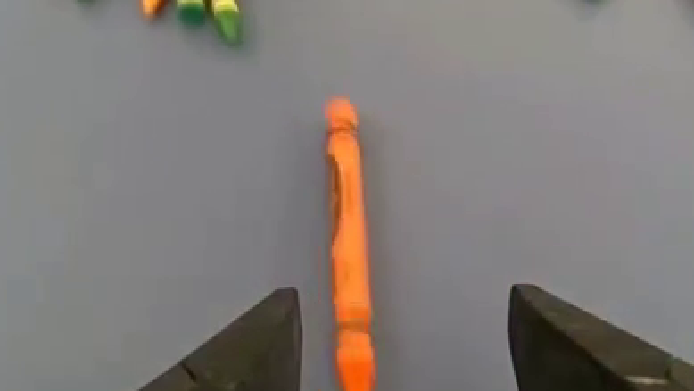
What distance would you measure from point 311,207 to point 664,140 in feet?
0.38

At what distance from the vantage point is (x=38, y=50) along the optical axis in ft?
0.63

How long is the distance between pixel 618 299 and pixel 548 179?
0.04m

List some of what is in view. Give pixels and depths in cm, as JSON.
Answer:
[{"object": "single orange crayon", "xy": [347, 252], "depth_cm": 14.6}]

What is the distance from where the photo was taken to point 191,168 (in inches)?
6.53

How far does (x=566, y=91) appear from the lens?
0.20 m

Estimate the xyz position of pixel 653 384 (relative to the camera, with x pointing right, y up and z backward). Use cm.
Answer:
(3.6, -2.2, -6.7)

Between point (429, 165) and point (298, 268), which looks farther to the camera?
point (429, 165)

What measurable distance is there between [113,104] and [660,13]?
0.20m

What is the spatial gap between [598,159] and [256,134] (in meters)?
0.10

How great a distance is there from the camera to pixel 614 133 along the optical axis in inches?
7.27

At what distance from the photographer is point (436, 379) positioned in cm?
13.3

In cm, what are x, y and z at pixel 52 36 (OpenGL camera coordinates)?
(-9.8, 5.3, -19.6)

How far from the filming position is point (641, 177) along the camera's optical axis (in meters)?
0.17

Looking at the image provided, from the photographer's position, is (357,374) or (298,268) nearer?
(357,374)

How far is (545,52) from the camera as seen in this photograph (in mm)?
207

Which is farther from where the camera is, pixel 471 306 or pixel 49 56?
pixel 49 56

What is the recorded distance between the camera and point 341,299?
0.455ft
